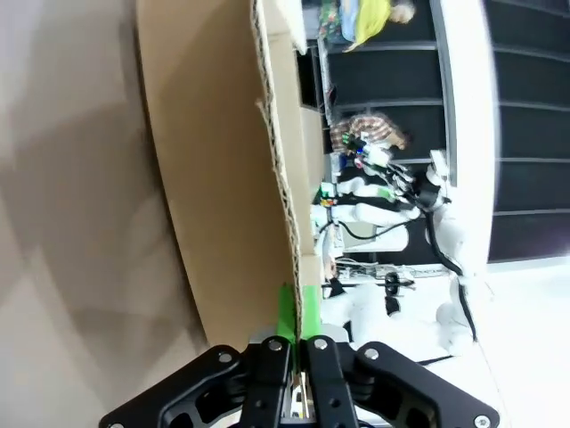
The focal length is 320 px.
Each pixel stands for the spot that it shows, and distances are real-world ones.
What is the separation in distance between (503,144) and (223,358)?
5193 mm

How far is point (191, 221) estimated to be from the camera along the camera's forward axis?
221 millimetres

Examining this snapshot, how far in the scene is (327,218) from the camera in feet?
7.107

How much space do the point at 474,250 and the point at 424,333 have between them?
14.91 inches

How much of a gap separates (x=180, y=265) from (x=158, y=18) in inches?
8.23

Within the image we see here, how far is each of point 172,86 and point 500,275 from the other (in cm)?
555.0

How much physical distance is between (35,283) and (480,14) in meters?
5.367

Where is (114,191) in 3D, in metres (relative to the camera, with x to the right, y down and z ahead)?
(-0.117, -0.019, 0.201)

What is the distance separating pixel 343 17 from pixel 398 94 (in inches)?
83.44

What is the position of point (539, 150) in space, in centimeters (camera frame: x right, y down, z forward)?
(396.7, -106.8, 383.9)

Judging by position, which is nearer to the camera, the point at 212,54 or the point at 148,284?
the point at 212,54

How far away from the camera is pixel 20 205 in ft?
0.408

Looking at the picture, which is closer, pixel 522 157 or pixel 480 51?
pixel 480 51

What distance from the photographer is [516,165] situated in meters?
4.003

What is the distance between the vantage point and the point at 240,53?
0.545 ft

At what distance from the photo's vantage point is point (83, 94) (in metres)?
0.167

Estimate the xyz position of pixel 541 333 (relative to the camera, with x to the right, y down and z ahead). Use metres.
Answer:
(3.214, 1.425, 2.929)

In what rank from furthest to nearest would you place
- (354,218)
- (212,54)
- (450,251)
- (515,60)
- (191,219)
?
(515,60), (354,218), (450,251), (191,219), (212,54)

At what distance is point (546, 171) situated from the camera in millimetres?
3902

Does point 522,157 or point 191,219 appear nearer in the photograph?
point 191,219

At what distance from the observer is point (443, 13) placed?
3546 mm

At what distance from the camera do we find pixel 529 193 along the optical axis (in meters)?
4.079

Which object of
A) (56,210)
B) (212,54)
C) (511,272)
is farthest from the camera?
(511,272)
